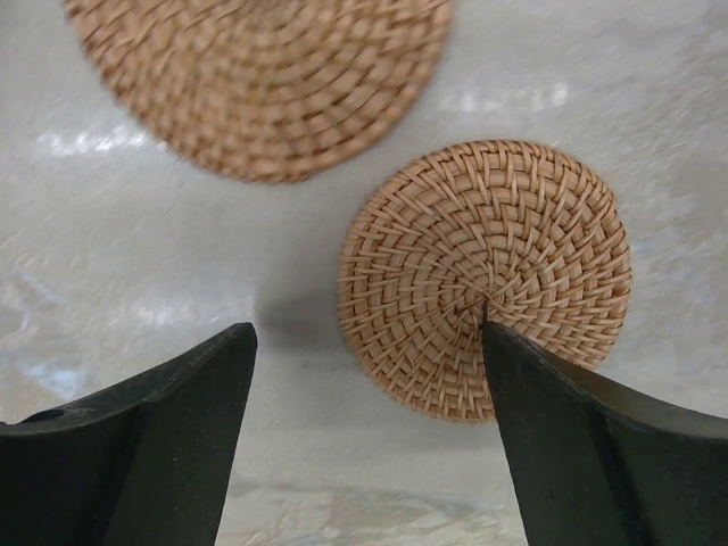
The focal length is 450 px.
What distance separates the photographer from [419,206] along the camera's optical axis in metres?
0.14

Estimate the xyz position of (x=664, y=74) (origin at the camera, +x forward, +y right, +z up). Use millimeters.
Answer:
(128, 85, 60)

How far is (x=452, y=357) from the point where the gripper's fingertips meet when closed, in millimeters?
31

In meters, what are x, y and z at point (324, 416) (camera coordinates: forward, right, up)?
(0.171, -0.019, -0.052)

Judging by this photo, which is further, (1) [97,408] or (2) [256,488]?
(2) [256,488]

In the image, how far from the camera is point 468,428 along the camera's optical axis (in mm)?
172

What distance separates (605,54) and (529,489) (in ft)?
0.40

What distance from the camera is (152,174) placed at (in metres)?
0.14

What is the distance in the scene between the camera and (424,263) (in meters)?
0.14

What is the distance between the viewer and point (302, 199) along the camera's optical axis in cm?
14.3

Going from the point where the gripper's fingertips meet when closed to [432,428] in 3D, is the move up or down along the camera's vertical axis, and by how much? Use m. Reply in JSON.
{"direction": "down", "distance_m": 0.039}

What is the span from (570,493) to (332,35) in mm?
127

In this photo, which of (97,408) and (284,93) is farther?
(284,93)

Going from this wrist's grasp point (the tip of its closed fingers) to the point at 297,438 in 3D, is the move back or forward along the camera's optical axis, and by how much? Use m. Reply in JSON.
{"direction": "forward", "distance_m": 0.026}

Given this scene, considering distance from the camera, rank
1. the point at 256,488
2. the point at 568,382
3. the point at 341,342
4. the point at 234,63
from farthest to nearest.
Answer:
the point at 256,488 → the point at 341,342 → the point at 234,63 → the point at 568,382

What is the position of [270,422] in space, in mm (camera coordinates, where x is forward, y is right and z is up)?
(173, -40, -55)

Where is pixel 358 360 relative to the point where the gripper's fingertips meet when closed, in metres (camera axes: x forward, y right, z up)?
(0.009, -0.004, -0.010)

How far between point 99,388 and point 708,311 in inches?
8.79

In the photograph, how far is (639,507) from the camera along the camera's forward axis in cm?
6.5

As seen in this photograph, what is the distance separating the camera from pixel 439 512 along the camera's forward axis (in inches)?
7.33

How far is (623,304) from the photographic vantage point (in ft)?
0.48

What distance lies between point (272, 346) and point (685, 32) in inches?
6.30

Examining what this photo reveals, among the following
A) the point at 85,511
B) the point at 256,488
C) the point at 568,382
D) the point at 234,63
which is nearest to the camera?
the point at 85,511

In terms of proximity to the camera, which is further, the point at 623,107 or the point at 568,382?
the point at 623,107

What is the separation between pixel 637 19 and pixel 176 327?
0.17 m

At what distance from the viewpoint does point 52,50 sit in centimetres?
13.0

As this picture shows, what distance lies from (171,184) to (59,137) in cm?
3.7
